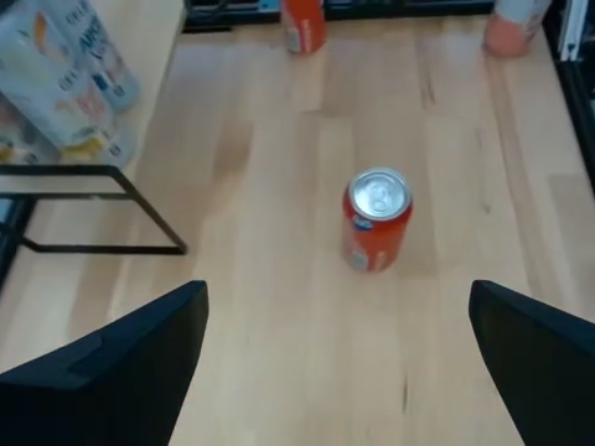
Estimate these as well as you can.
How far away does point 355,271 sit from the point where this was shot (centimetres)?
I'd say 45.6 centimetres.
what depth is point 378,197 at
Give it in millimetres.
About 359 millimetres from the camera.
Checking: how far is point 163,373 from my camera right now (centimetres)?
Roughly 8.1 centimetres from the viewpoint.
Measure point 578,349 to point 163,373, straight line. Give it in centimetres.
I get 7.7 centimetres.
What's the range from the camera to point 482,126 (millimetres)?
I'd estimate 530 millimetres.
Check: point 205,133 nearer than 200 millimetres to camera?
no
